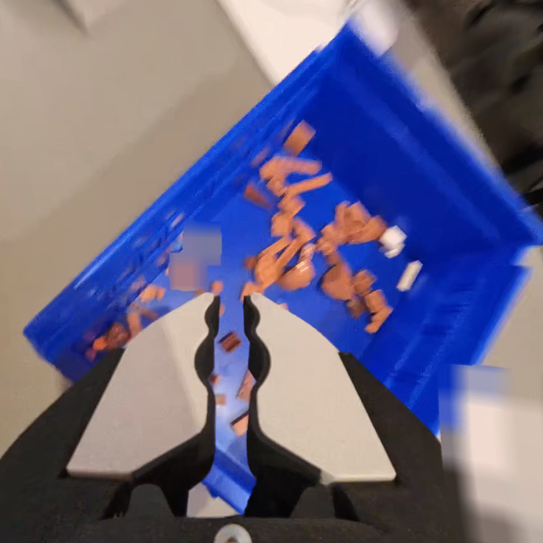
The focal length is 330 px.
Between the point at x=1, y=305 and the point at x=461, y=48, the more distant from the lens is the point at x=461, y=48.
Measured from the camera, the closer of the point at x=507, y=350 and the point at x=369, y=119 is the point at x=369, y=119.
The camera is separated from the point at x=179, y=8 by 32.7 cm.
